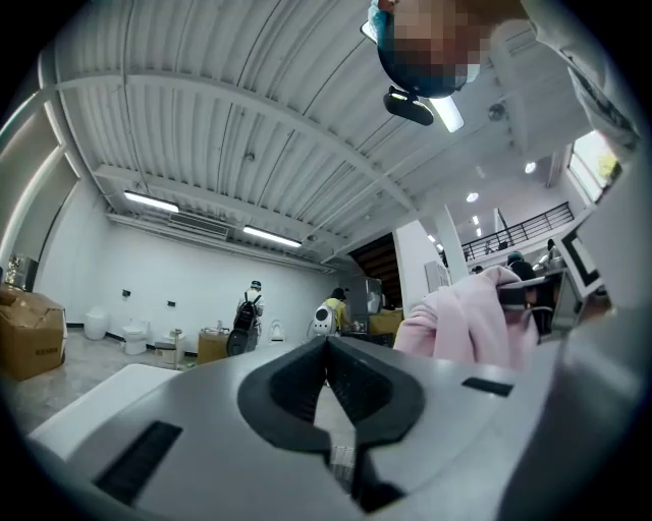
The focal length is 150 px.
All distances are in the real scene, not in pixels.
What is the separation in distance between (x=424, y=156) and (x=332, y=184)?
53.13 inches

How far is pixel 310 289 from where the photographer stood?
4680mm

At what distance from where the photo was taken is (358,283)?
342.1 cm

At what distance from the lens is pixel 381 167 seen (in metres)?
1.839

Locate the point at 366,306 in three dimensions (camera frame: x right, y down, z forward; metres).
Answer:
(0.868, 0.981, 3.067)

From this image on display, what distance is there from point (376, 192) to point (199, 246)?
4.088 meters

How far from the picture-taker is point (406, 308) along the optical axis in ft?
7.611

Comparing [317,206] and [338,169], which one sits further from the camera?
[317,206]

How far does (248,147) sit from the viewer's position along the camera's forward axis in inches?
61.29

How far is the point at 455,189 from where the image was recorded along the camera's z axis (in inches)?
69.07

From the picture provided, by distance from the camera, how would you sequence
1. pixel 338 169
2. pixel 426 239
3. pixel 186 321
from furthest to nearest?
pixel 426 239
pixel 186 321
pixel 338 169

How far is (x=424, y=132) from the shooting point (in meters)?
1.286

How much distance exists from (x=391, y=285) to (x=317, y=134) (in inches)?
158.63

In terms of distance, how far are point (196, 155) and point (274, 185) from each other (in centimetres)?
125.1

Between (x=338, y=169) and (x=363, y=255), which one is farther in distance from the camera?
(x=363, y=255)

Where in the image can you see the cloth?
(465,320)

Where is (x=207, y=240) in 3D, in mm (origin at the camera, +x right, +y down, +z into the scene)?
(-2645, -436, 2976)

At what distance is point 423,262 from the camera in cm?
320.3
